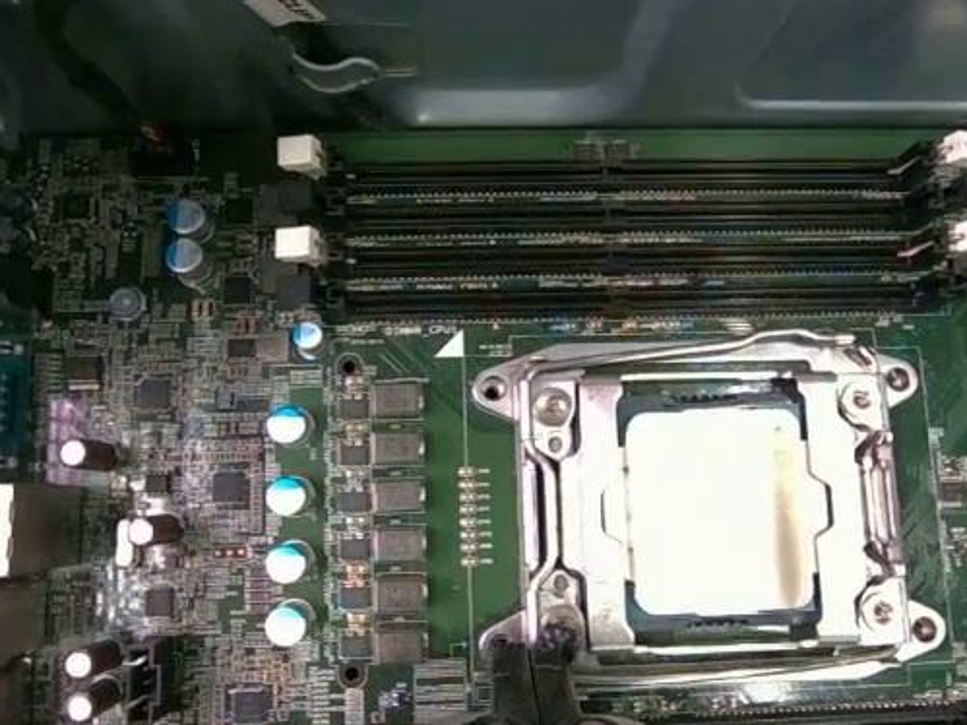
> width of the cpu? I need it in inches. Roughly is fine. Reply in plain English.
Somewhere near 2 in.
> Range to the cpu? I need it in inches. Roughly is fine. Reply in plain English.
It's 7 in away.
